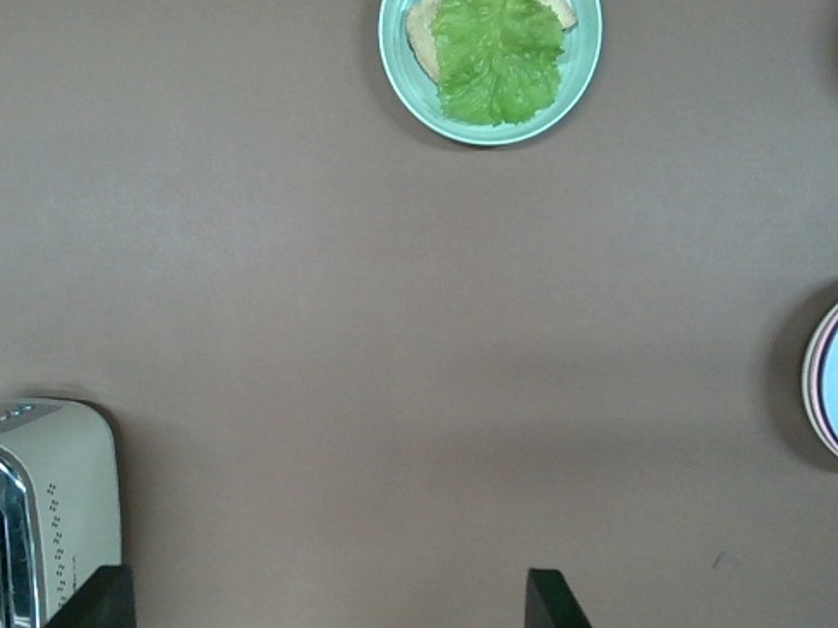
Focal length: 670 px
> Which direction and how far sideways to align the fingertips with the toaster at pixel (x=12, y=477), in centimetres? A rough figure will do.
left 25
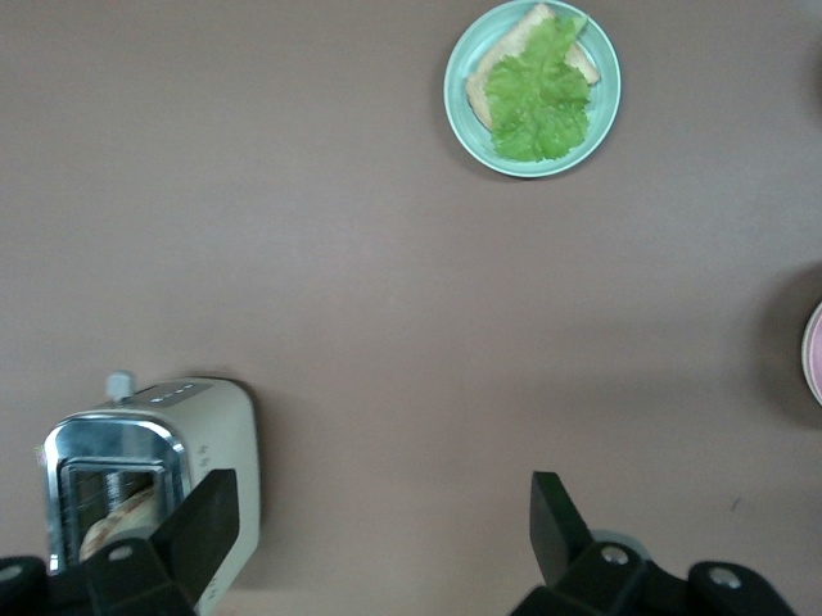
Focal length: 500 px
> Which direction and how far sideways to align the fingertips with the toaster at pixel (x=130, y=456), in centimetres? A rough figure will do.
left 27
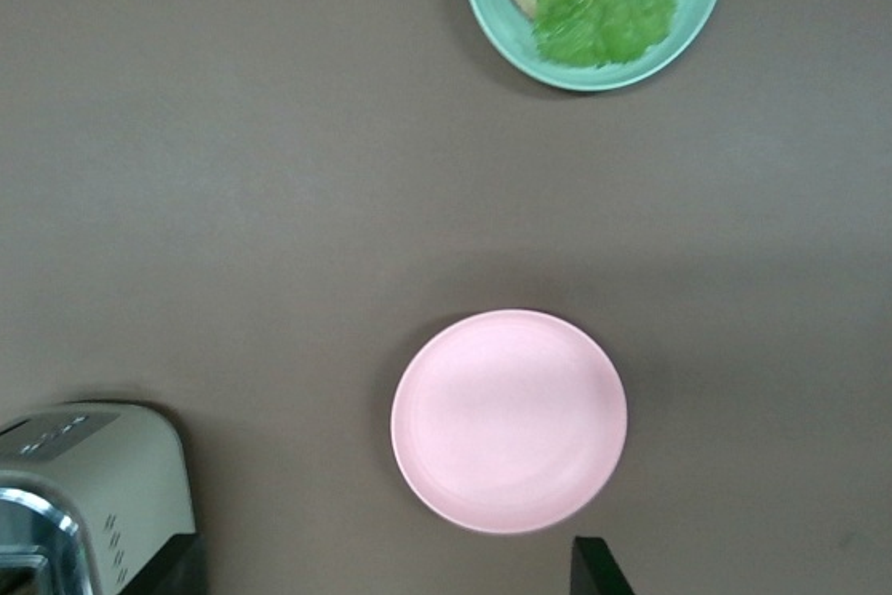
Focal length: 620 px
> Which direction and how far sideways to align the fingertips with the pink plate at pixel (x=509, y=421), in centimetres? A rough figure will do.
right 8
